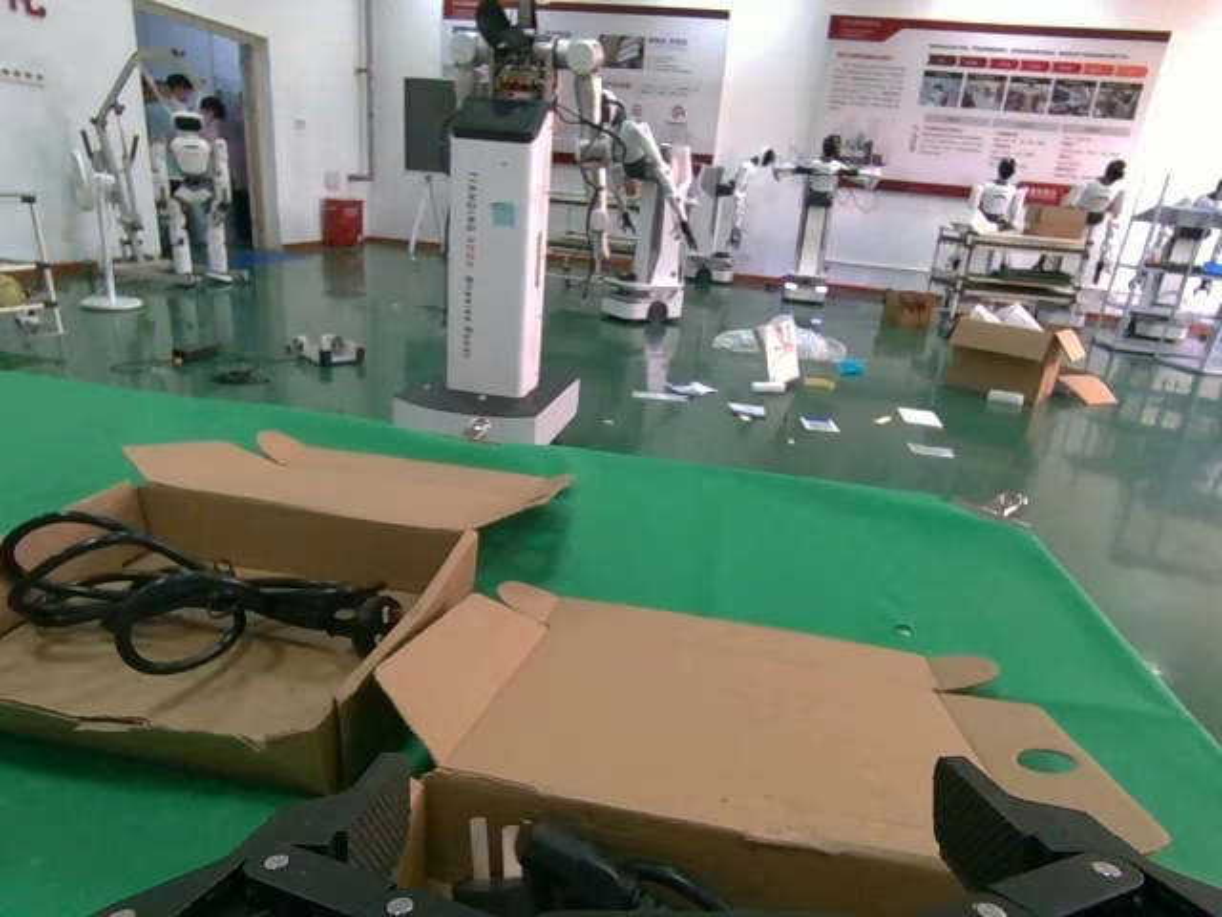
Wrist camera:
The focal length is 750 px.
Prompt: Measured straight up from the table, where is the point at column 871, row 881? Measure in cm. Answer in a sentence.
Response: It's 4.0 cm up.

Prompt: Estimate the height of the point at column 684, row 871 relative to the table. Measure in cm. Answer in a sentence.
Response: Its height is 3.8 cm.

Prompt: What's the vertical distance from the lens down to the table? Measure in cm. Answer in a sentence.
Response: It's 27.0 cm up.

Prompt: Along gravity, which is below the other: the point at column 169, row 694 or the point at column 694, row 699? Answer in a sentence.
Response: It's the point at column 169, row 694.

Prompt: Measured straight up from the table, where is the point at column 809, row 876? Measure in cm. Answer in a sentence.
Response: Its height is 3.8 cm.

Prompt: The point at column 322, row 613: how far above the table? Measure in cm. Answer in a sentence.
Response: It's 2.0 cm up.

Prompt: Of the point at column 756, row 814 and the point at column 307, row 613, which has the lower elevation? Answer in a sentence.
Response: The point at column 307, row 613 is lower.

